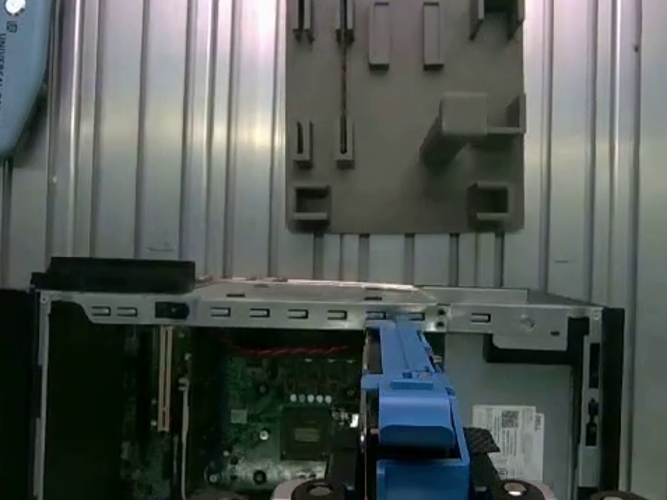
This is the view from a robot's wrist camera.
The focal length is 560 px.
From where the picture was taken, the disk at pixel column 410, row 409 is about 13.3 cm away.
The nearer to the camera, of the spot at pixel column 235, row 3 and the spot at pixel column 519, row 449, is the spot at pixel column 519, row 449.
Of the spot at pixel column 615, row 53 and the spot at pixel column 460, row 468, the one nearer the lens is the spot at pixel column 460, row 468.
